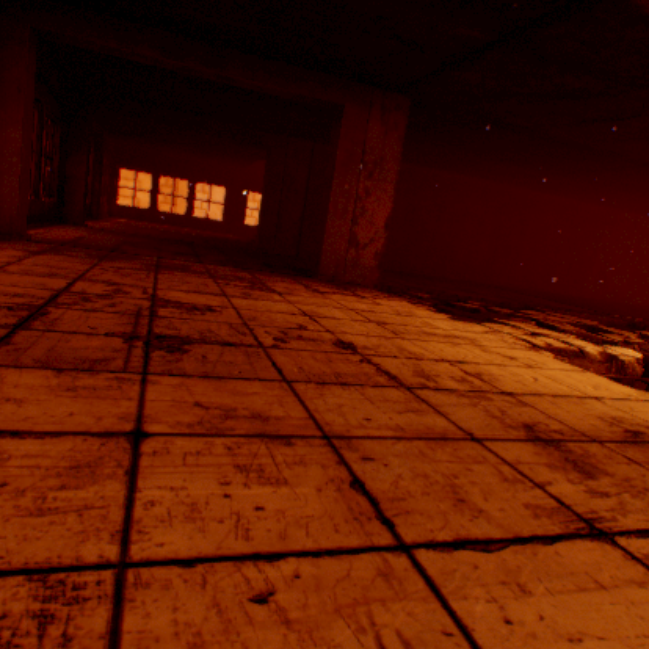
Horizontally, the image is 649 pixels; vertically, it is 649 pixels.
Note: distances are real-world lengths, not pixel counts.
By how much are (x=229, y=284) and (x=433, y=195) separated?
9107 millimetres

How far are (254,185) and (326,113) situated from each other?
515 inches

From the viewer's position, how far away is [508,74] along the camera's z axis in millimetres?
5435

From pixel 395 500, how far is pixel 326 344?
172 centimetres

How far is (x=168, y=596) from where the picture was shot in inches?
32.9

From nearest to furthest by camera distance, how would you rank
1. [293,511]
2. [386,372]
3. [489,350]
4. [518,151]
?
[293,511] → [386,372] → [489,350] → [518,151]

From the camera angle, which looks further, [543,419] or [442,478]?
[543,419]

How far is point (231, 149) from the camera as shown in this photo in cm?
1481

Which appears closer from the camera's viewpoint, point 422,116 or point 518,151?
point 422,116

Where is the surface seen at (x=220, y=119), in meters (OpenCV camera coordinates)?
(-2.19, -4.34, 10.61)

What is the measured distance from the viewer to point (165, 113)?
1055 cm

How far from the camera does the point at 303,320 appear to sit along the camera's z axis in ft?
11.8

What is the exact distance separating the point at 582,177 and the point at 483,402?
10.2 metres

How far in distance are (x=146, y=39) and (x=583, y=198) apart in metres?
11.7

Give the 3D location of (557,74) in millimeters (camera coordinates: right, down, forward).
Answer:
(2505, -2693, 5309)

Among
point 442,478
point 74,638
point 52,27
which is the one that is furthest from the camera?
point 52,27

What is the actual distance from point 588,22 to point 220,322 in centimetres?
384

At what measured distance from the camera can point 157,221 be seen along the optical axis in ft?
66.5

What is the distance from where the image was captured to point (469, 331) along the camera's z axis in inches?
170

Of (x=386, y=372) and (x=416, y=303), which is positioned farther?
(x=416, y=303)

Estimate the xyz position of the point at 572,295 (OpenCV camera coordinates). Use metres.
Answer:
(7.36, -0.88, 14.68)

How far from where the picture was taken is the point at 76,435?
53.1 inches

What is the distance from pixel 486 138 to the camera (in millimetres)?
8482
